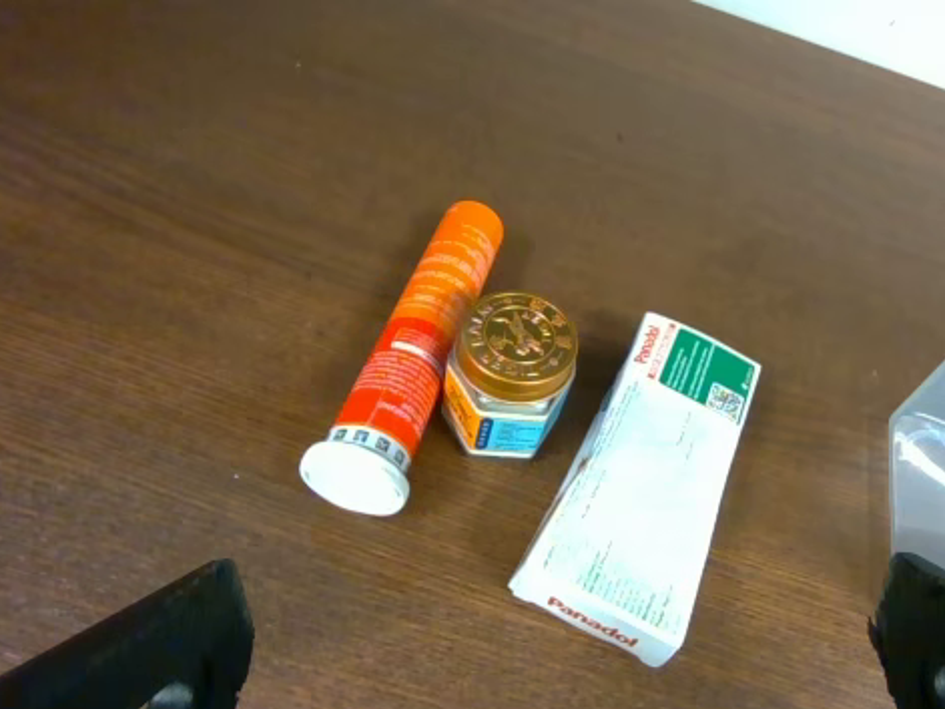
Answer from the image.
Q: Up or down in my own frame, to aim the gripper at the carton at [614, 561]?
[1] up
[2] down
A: [2]
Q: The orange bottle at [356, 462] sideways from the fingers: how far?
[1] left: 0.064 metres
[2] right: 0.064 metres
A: [1]
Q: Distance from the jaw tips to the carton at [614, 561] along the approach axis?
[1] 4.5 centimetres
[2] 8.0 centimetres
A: [2]
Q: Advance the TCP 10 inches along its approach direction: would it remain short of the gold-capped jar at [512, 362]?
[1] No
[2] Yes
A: [1]
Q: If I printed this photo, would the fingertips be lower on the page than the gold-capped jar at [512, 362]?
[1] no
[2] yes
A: [2]
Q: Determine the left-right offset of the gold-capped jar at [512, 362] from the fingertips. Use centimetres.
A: Left: 1.8 centimetres.
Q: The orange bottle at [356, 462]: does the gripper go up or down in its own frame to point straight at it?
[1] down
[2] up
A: [1]
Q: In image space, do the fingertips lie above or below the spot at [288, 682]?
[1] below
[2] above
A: [2]
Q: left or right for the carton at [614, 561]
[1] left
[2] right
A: [2]
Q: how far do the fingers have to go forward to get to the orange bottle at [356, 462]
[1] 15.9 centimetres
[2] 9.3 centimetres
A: [2]
